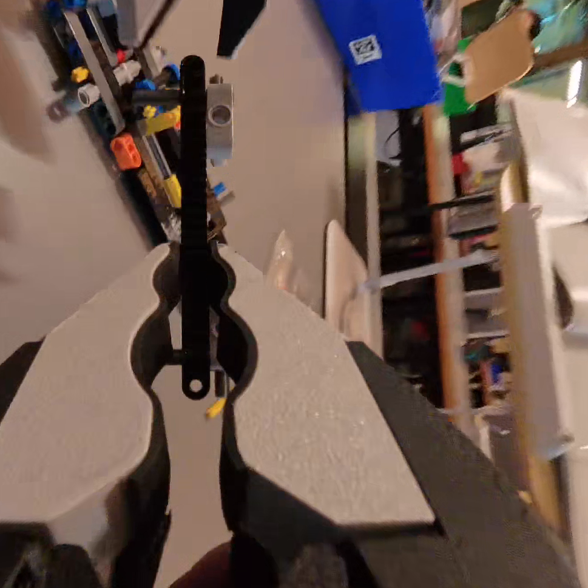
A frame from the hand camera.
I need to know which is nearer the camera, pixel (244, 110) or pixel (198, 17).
pixel (198, 17)
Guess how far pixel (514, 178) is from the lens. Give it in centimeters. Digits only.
50.9
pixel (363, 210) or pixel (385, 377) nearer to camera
pixel (385, 377)
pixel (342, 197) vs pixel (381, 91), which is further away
pixel (381, 91)
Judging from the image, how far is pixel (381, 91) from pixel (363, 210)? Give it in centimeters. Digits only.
16.9
